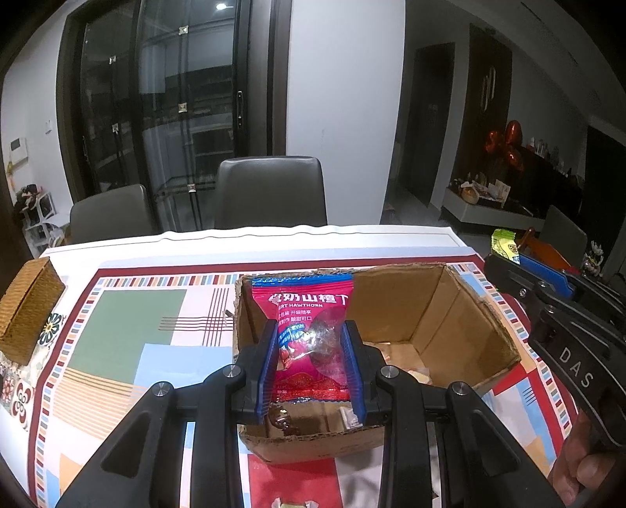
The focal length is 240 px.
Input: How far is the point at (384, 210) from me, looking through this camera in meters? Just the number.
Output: 1.83
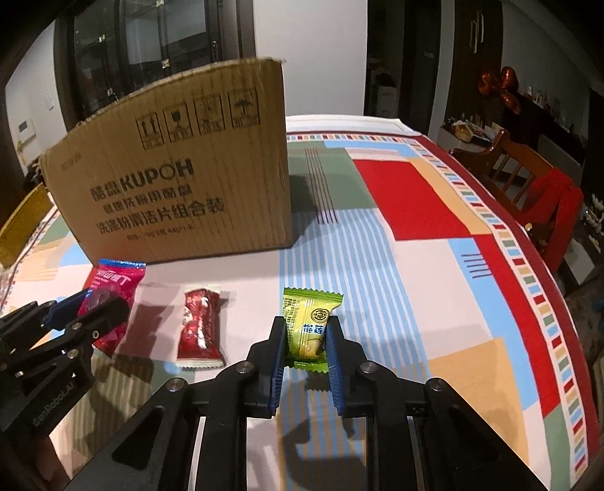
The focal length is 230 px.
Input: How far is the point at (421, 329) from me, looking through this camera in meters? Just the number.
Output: 0.15
